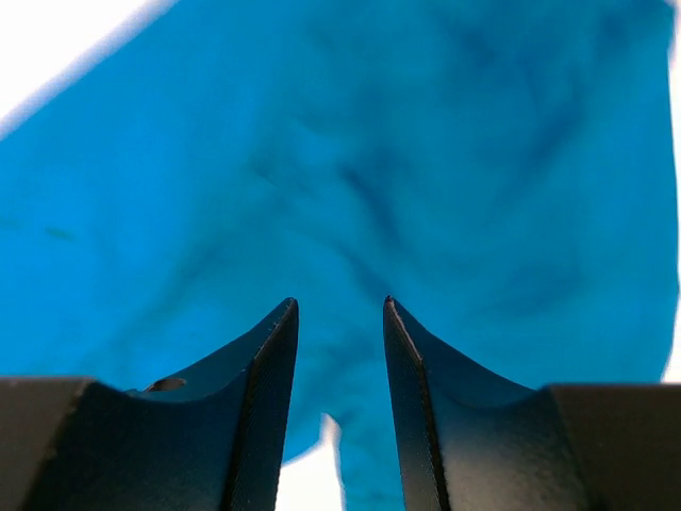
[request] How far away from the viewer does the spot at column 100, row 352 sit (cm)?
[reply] 29.0
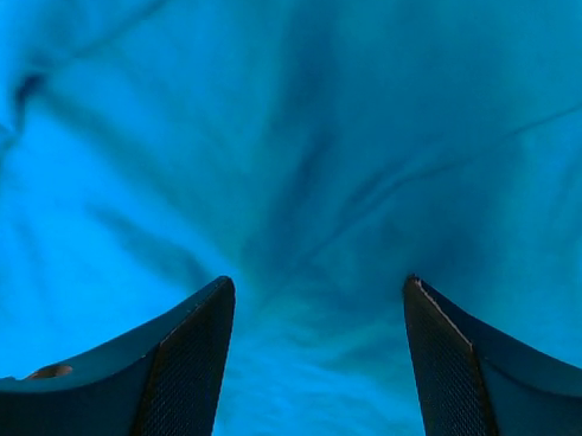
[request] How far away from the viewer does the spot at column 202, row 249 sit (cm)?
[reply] 17.0
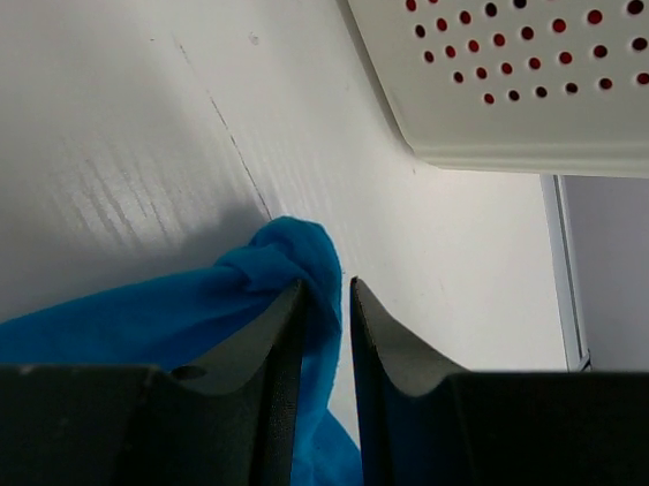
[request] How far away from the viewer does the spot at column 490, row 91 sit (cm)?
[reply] 16.8
